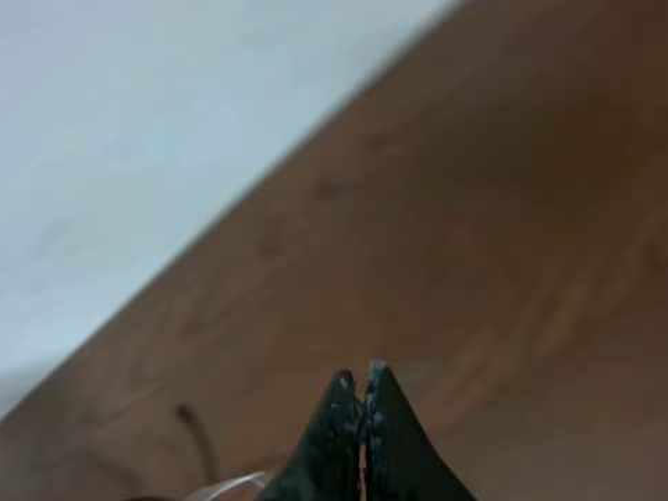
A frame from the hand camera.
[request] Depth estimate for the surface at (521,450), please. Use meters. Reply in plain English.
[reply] From the lens, the surface at (521,450) is about 0.335 m away.
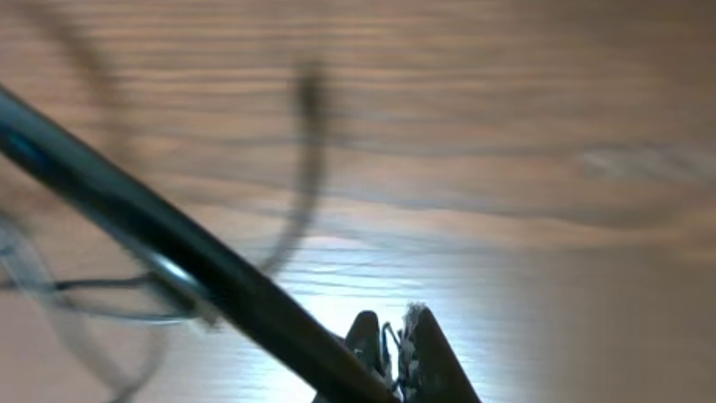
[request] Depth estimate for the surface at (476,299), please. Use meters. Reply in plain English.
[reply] From the lens, the surface at (476,299) is about 0.250 m away.
